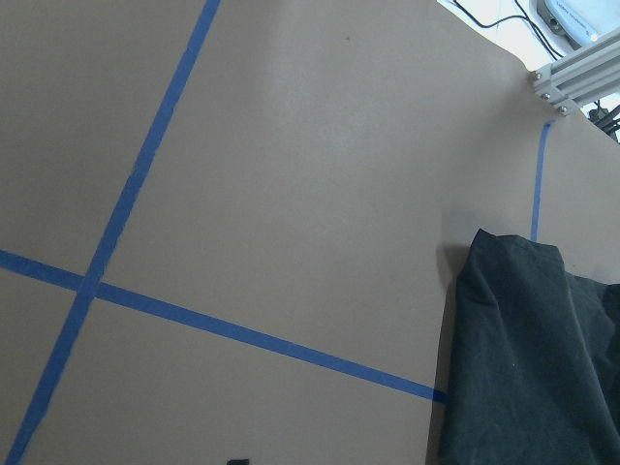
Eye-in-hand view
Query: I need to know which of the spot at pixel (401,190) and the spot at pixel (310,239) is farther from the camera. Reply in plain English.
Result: The spot at pixel (401,190) sits farther back.
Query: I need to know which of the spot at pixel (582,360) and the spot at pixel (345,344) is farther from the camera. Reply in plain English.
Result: The spot at pixel (582,360) sits farther back.
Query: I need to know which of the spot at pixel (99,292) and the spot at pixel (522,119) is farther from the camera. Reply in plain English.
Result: The spot at pixel (522,119) sits farther back.
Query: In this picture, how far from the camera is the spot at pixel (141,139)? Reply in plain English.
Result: Maybe 31.1 centimetres.
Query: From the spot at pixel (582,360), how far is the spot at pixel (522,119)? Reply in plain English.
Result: roughly 27.4 centimetres
